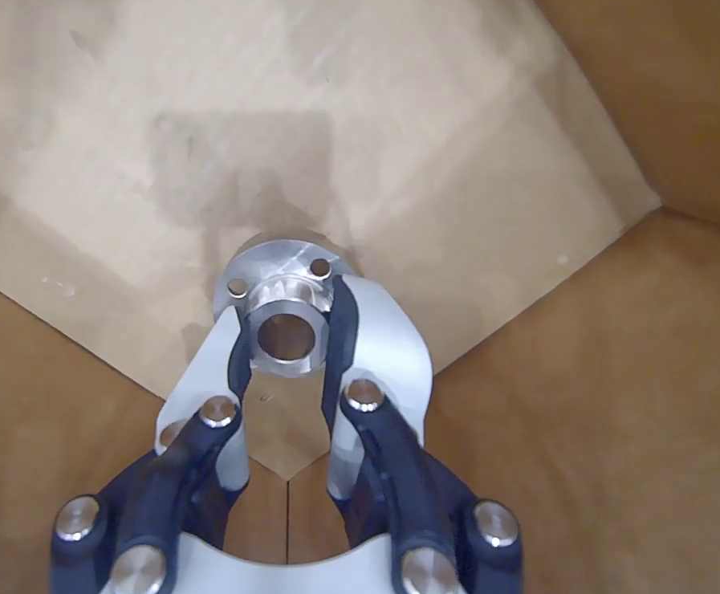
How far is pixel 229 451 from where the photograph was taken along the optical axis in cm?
8.1

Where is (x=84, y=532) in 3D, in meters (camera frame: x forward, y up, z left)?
(0.058, -0.042, 0.048)

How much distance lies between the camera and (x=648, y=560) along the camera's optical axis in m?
0.095

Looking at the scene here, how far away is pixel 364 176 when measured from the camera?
0.145 m

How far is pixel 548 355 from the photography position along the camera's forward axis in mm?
156

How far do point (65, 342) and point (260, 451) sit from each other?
0.112 m

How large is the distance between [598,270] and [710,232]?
37 millimetres

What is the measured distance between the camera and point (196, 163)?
0.135 metres

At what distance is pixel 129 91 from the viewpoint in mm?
122

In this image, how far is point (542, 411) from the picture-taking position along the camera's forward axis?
14.2cm

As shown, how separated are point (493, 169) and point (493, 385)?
0.277 feet

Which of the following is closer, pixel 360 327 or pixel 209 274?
pixel 360 327

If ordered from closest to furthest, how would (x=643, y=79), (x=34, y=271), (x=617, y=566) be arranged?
(x=617, y=566)
(x=643, y=79)
(x=34, y=271)

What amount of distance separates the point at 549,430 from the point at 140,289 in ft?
0.546

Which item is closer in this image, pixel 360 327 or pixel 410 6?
pixel 360 327

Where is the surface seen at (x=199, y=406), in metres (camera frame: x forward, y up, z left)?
(0.086, -0.027, 0.039)

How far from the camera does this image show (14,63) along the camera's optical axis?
11.3cm

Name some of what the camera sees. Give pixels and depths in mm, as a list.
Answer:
- bare box floor (120, 103): 124 mm
- small silver metal flange (281, 303): 121 mm
